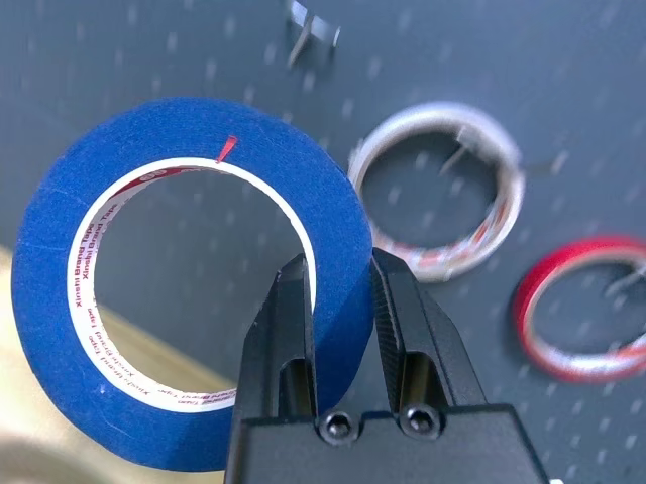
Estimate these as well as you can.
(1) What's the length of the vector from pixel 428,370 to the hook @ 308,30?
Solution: It's about 0.209 m.
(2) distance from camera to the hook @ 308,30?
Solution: Roughly 0.228 m from the viewpoint.
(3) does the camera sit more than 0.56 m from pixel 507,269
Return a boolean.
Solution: false
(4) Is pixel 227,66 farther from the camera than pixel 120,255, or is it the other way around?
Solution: The farther one is pixel 120,255.
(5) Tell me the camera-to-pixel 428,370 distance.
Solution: 0.084 m or so.
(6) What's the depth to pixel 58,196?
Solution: It's 0.113 m away.
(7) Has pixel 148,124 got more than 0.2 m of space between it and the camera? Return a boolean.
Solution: false
